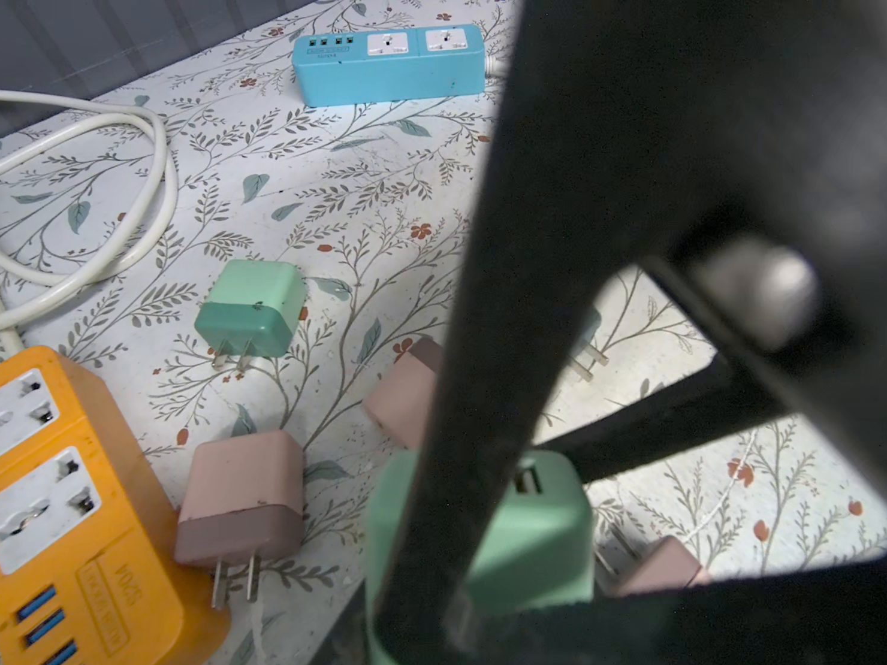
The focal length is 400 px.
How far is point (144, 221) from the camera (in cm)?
28.1
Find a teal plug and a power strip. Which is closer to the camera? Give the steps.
Teal plug: at (250, 310), depth ≈ 20.9 cm
Power strip: at (406, 63), depth ≈ 33.6 cm
Comparison: 20.9 < 33.6
Answer: teal plug
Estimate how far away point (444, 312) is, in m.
0.242
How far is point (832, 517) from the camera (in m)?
0.184
